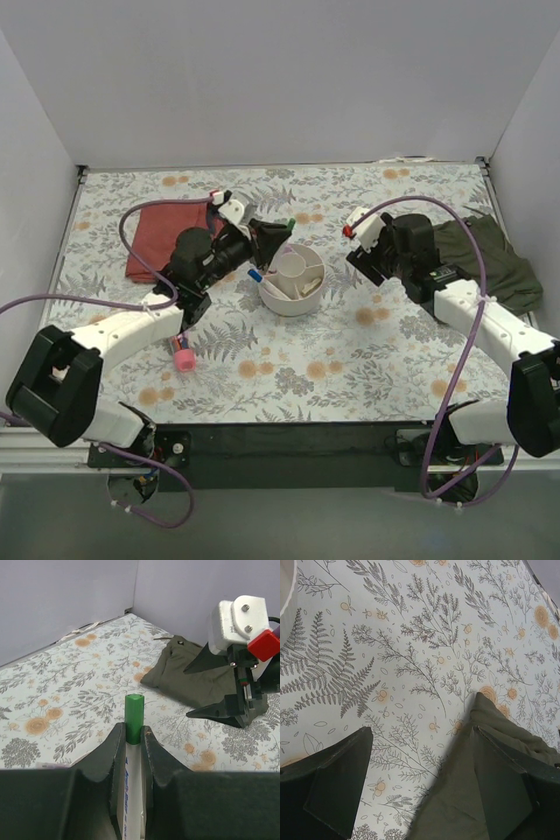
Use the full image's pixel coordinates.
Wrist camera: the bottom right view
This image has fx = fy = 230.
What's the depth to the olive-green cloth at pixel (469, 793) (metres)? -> 0.294 m
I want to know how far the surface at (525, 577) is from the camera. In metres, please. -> 0.394 m
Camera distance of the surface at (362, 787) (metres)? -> 0.129 m
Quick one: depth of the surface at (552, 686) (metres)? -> 0.418 m
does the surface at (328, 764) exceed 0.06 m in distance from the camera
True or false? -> true
